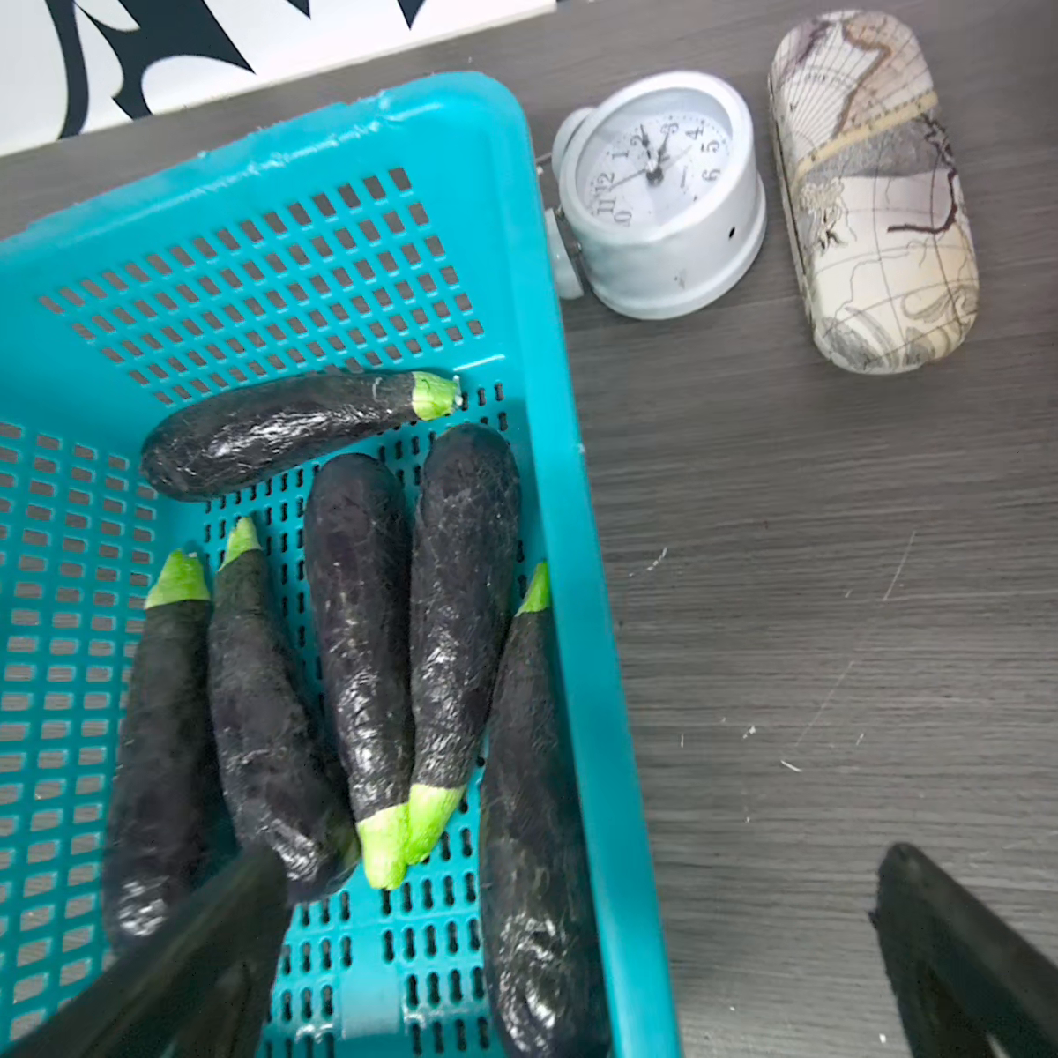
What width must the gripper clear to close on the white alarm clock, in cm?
approx. 7.9 cm
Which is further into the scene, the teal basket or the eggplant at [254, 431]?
the eggplant
